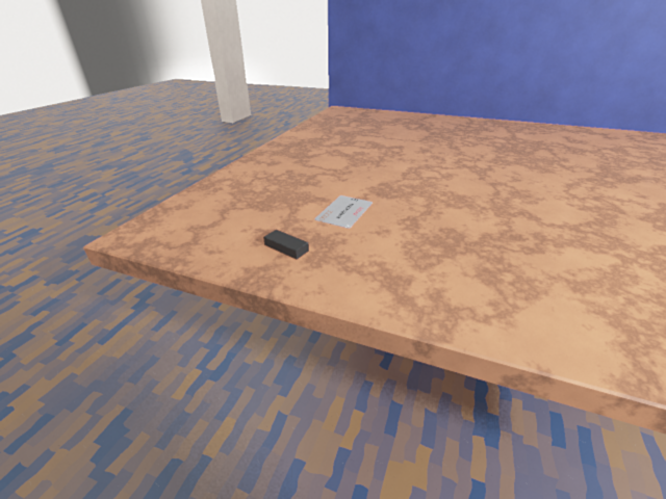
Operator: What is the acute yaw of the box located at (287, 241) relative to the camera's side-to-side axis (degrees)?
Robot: About 36°.
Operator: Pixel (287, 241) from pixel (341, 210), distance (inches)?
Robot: About 5 in.
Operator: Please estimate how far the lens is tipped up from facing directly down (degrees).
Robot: About 56°.
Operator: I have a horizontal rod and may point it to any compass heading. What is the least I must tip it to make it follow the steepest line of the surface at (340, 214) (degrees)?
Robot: About 0°.
